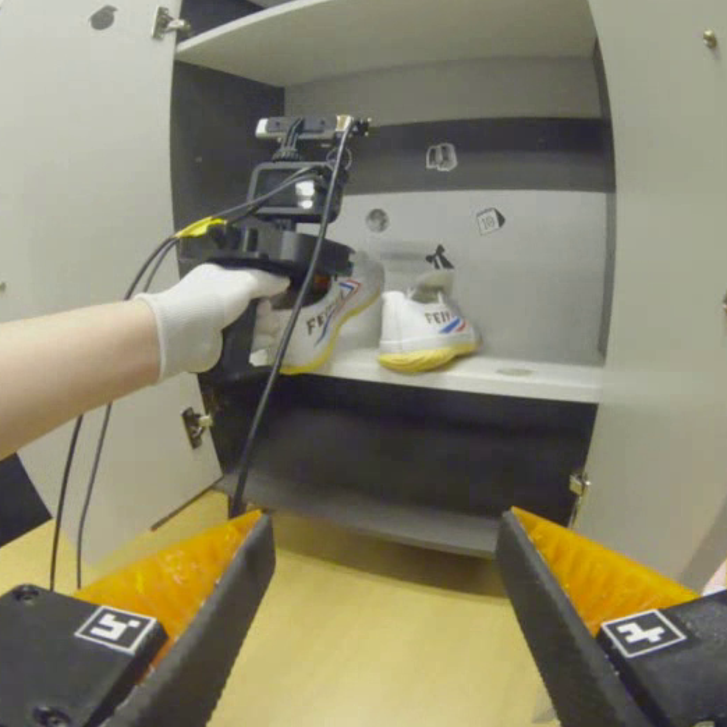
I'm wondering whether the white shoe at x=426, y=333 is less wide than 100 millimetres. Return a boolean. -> true
